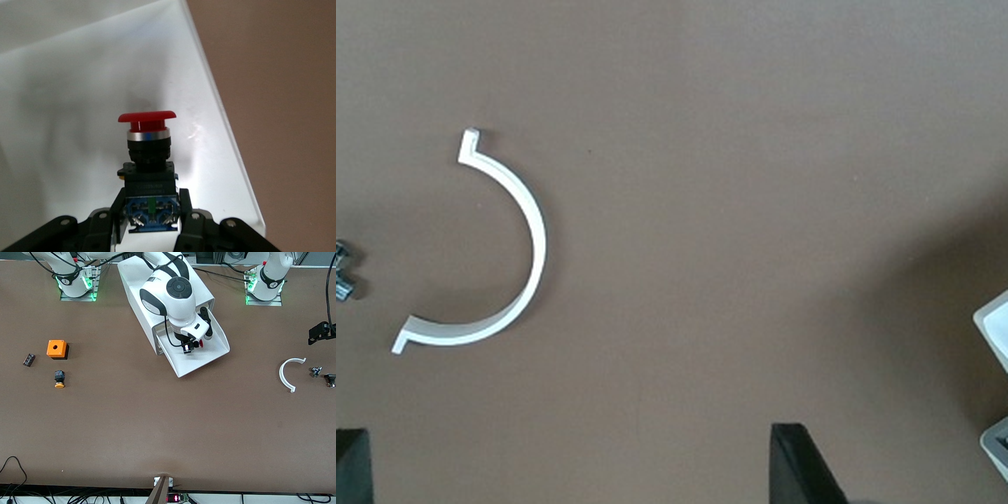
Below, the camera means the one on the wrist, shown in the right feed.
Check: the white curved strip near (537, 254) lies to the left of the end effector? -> Yes.
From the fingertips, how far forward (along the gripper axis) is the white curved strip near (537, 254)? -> Roughly 390 millimetres.
